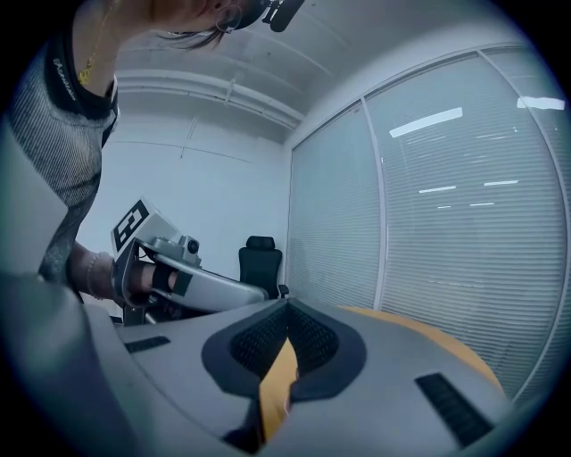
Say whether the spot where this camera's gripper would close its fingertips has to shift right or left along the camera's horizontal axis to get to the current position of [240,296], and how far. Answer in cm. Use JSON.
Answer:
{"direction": "left", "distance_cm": 3.1}

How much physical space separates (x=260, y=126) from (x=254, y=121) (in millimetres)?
109

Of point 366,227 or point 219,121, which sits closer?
point 366,227

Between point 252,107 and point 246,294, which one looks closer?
point 246,294

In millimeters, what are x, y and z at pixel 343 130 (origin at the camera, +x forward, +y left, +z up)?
(988, -505, 899)

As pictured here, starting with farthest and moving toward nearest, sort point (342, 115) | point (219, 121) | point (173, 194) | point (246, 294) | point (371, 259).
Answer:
point (219, 121) > point (173, 194) > point (342, 115) > point (371, 259) > point (246, 294)

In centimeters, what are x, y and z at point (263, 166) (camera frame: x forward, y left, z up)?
(172.6, 32.3, 88.9)

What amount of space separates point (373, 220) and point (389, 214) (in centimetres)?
11.0

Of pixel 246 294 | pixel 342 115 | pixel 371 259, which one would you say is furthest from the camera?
pixel 342 115

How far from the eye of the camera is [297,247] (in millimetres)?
1436

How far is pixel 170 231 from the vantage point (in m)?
0.136

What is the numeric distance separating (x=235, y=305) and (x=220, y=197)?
163.4 centimetres

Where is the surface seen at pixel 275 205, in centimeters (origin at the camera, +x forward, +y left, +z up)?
(179.7, 16.3, 34.7)

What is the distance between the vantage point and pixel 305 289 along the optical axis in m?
1.277

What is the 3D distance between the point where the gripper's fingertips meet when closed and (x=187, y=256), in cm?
12.5

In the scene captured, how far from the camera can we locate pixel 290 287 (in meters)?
1.493

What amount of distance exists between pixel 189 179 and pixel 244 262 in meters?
1.167

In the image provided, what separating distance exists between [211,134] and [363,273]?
222.7cm

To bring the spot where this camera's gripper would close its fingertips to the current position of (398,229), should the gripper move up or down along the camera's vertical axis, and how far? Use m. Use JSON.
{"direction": "up", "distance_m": 0.062}

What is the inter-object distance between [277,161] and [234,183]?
0.714m

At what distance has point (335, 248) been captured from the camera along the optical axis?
1033 millimetres

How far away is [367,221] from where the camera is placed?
32.47 inches

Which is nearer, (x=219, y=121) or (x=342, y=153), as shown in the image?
(x=342, y=153)

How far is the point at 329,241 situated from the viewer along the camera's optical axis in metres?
1.088

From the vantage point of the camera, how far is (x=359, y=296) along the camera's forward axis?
0.806m

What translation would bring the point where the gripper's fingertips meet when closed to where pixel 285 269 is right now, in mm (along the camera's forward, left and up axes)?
(1487, 20, -403)

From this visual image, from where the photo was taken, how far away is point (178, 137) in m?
1.204
